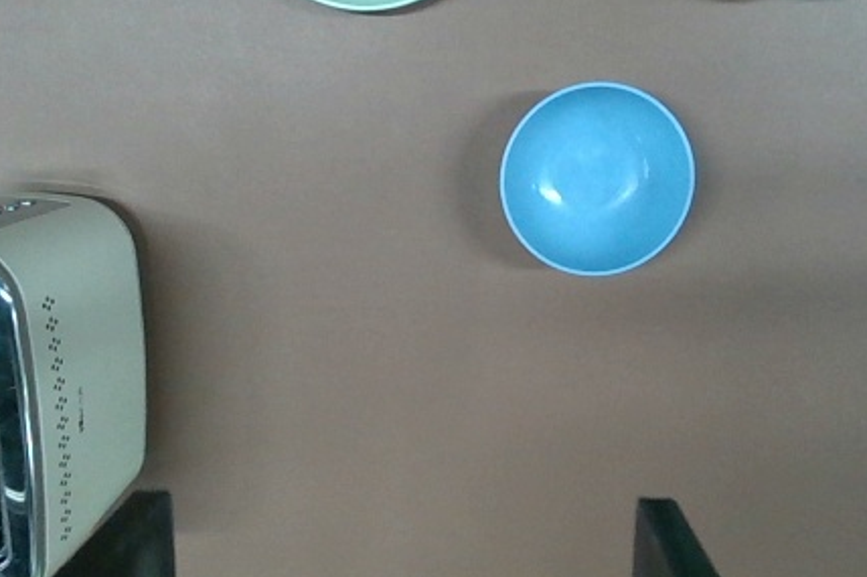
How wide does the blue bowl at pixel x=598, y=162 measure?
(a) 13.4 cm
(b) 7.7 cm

a

